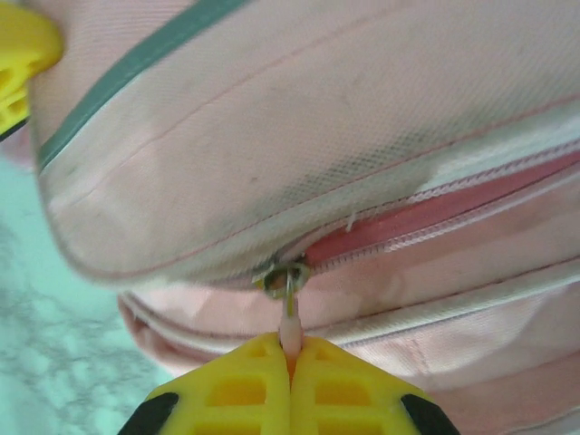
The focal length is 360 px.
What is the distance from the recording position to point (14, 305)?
32.0 cm

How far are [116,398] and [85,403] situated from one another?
3.4cm

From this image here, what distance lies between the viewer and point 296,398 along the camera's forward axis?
0.063 metres

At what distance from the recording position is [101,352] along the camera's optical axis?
284 mm

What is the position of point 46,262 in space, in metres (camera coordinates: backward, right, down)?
(-0.306, -0.211, 0.036)

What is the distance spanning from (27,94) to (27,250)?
0.228 m

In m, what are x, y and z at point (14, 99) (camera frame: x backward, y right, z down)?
(-0.142, -0.110, -0.049)

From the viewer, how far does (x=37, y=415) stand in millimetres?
308

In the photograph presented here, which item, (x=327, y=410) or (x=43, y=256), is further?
(x=43, y=256)

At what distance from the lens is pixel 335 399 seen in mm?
70

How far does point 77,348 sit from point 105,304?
0.050 meters

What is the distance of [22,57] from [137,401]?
242 millimetres

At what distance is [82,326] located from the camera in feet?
0.953

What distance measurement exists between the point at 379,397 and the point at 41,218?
0.342m

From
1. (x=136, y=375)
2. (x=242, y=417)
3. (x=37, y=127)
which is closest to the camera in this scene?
(x=242, y=417)

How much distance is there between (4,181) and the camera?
0.328 metres

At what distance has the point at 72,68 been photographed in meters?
0.138

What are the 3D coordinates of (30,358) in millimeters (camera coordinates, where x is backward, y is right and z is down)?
(-312, -229, 122)

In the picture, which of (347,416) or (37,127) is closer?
(347,416)

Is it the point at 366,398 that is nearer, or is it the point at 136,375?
the point at 366,398

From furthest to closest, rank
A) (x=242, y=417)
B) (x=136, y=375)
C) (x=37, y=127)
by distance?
(x=136, y=375) → (x=37, y=127) → (x=242, y=417)

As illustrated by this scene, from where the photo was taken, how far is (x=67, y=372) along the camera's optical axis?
0.971 ft

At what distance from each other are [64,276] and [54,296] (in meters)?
0.021
